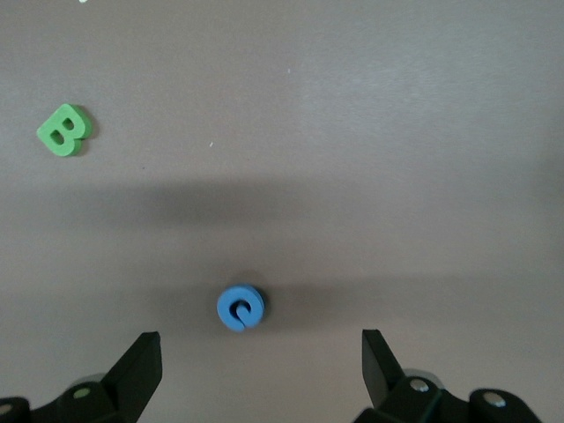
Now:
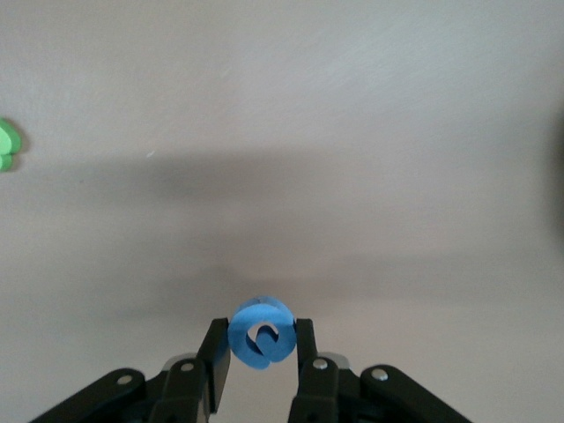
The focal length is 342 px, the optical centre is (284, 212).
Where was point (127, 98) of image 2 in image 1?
[197, 90]
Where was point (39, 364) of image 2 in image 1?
[82, 352]
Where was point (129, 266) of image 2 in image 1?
[183, 255]
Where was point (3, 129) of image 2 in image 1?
[78, 114]
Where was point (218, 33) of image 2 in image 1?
[288, 33]
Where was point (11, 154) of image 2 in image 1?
[81, 139]
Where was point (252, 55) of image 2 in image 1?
[319, 55]
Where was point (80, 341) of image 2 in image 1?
[125, 330]
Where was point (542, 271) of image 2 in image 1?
out of view
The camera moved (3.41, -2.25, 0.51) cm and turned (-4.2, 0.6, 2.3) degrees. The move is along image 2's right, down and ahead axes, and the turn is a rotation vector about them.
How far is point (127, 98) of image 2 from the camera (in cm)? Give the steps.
Match in image 1: (197, 90)
Lens distortion: small
Corrected for the turn = (197, 90) rotated by (4.2, -0.6, -2.3) degrees = (185, 64)
Disparity in x = 185 - 127 = 58 px
Pixels from centre = 185 - 284 = -99 px
Depth = (focal length * move right - pixels from centre * move ahead) / disparity = (342 * 3.41 - (-99) * 0.51) / 58 = (1166.22 - (-50.49)) / 58 = 1216.71 / 58 = 21.0 cm
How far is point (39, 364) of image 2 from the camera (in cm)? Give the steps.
Match in image 1: (82, 352)
Lens distortion: small
Corrected for the turn = (82, 352) rotated by (4.2, -0.6, -2.3) degrees = (88, 332)
Disparity in x = 88 - 39 = 49 px
Pixels from centre = 88 - 284 = -196 px
Depth = (focal length * move right - pixels from centre * move ahead) / disparity = (342 * 3.41 - (-196) * 0.51) / 49 = (1166.22 - (-99.96)) / 49 = 1266.18 / 49 = 25.8 cm
